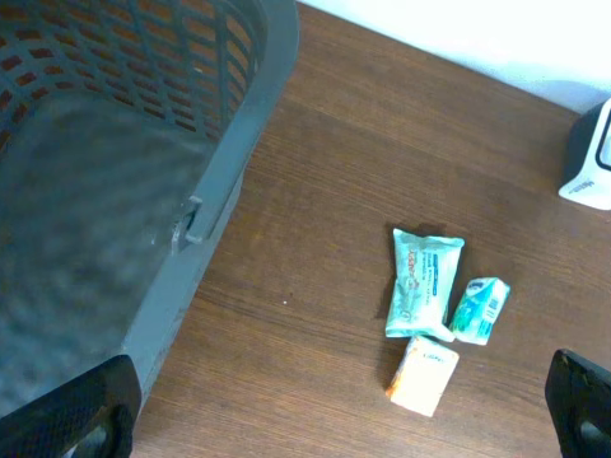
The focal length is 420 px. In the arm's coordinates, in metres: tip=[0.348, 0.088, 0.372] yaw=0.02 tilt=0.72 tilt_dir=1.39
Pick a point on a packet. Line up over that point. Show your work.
Packet: at (428, 255)
Where the gripper would land: (283, 342)
Gap right in the picture ≈ 0.164 m
Gap up in the picture ≈ 0.103 m
Picture right, in the arm's axes = (cos(yaw), sin(yaw)) = (cos(0.02), sin(0.02)) = (1.000, 0.020)
Picture up, in the arm's axes = (-sin(yaw), cos(yaw)) = (-0.020, 1.000)
Move = gap right × picture right + gap up × picture up = 0.164 × (1.000, 0.020) + 0.103 × (-0.020, 1.000) = (0.162, 0.106) m
Goal = tip + move = (0.348, 0.088) + (0.162, 0.106) = (0.510, 0.194) m
Length of the move = √(0.162² + 0.106²) = 0.194 m
Already lined up (within 0.02 m)? 0.194 ≥ 0.02, so no
